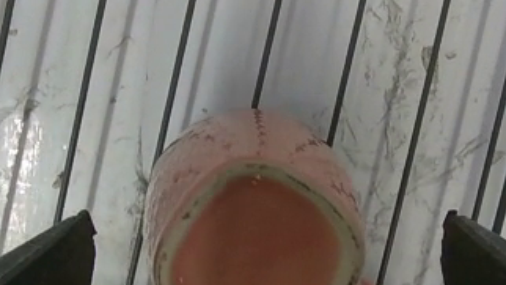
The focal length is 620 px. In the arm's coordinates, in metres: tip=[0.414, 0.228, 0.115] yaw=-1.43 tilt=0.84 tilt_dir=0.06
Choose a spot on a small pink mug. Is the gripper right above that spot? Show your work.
Small pink mug: at (253, 224)
Going straight down, the gripper lands at: (265, 232)
Error right in the image ≈ -0.004 m
Error up in the image ≈ 0.005 m
Image right, in the arm's axes = (cos(yaw), sin(yaw)) = (cos(-1.43), sin(-1.43)) = (0.140, -0.990)
Image up, in the arm's axes = (-sin(yaw), cos(yaw)) = (0.990, 0.140)
Move = error right * image right + error up * image up = -0.004 * (0.140, -0.990) + 0.005 * (0.990, 0.140) = (0.004, 0.005) m
Target = tip + move = (0.414, 0.228) + (0.004, 0.005) = (0.418, 0.233) m
Length of the move = sqrt(0.004^2 + 0.005^2) = 0.006 m
Lined up (within 0.02 m)? 0.006 < 0.02, so yes
